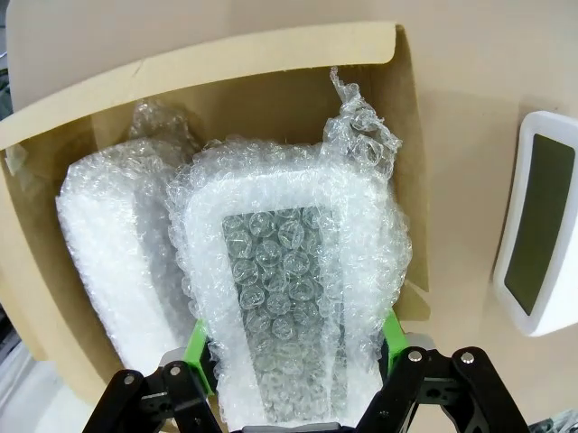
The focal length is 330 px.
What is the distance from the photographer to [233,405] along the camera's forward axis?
13.0cm

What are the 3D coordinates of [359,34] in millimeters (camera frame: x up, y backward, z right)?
(54, -83, 20)

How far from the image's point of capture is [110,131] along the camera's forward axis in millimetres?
188

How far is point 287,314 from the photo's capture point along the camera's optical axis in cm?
11.6

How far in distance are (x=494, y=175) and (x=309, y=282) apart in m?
0.157

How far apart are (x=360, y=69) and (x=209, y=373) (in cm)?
16.6

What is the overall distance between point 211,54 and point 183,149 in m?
0.074

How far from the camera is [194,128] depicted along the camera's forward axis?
0.188 m

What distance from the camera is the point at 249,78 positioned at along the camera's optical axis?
17.4 cm

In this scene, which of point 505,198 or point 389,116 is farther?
point 505,198

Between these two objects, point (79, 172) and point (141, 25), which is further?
point (141, 25)

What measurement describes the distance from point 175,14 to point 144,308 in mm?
168

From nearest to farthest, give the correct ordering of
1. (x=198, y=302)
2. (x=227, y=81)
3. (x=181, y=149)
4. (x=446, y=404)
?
(x=446, y=404) → (x=198, y=302) → (x=181, y=149) → (x=227, y=81)

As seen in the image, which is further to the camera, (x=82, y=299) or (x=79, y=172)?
(x=82, y=299)

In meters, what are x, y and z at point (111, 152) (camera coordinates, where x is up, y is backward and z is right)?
(0.030, -0.126, -0.078)

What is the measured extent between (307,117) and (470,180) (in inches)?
4.41

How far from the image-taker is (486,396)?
0.074 metres

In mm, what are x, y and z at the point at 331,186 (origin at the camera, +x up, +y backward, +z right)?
(11, -101, 12)

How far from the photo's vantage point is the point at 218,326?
0.381ft

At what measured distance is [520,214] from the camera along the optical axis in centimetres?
17.8

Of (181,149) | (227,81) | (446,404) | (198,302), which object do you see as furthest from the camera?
(227,81)

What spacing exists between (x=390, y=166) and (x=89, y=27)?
8.29 inches

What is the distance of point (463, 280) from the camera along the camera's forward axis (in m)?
0.223
